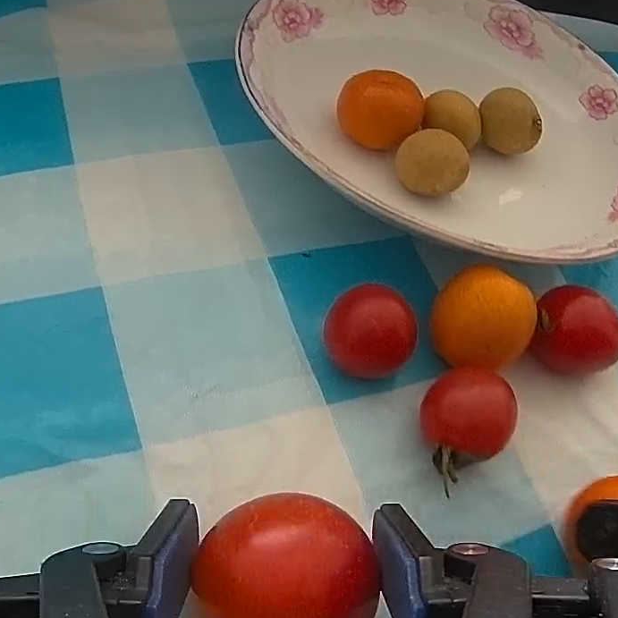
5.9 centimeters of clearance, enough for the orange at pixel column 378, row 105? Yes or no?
Yes.
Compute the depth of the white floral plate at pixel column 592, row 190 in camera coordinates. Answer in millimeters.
Approximately 252 millimeters.
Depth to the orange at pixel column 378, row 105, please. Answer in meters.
Approximately 0.229 meters.
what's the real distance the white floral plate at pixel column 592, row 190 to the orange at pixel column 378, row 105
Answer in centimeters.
Approximately 9.8 centimeters.
